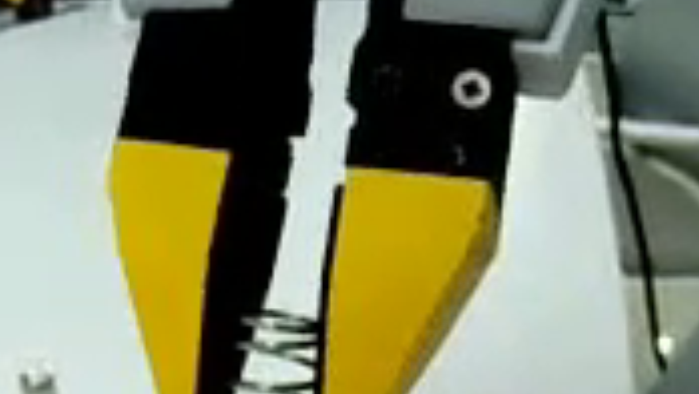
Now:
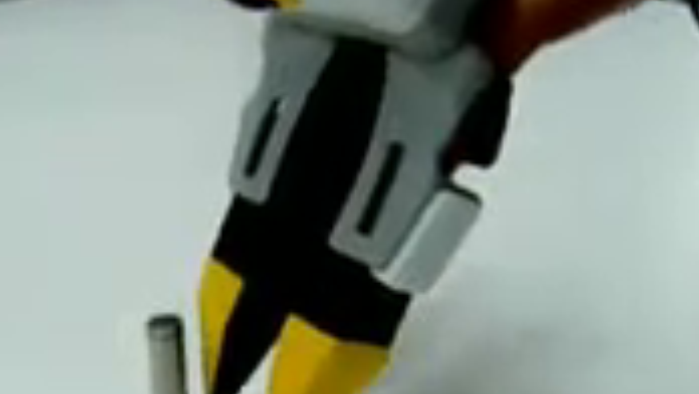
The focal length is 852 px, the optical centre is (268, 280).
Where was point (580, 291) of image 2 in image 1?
hidden
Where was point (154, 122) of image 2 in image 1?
out of view
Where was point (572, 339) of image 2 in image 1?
out of view
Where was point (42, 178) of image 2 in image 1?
out of view
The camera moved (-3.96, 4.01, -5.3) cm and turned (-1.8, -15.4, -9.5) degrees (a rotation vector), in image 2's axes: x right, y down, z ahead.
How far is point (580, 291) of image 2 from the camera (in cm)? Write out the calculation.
In image 1: hidden, so can't triangulate
Estimated depth ≈ 39.5 cm
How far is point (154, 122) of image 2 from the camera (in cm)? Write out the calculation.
In image 1: out of view, so can't triangulate
Estimated depth ≈ 63.4 cm
